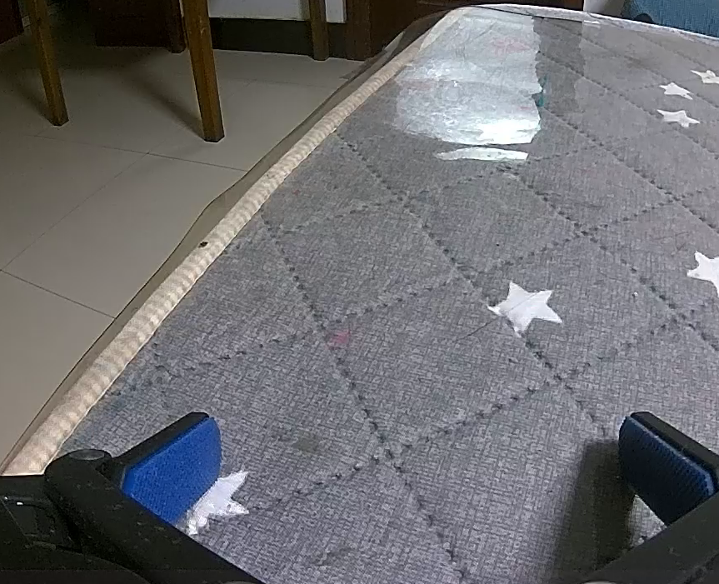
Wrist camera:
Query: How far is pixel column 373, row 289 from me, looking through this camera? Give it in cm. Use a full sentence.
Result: Pixel column 373, row 289 appears at a camera distance of 22 cm.
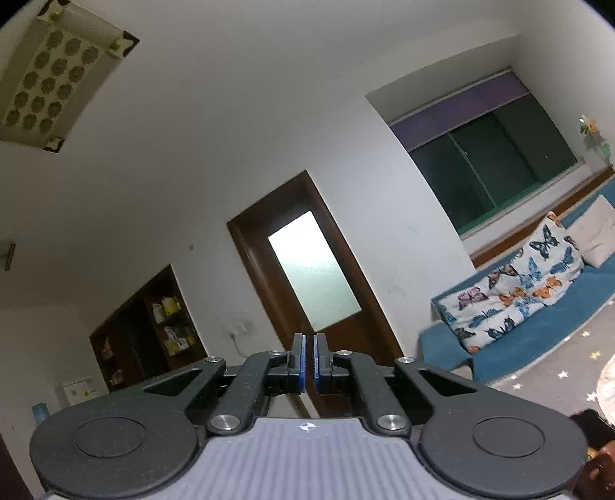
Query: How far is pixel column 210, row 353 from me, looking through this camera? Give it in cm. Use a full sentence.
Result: Pixel column 210, row 353 appears at a camera distance of 258 cm.
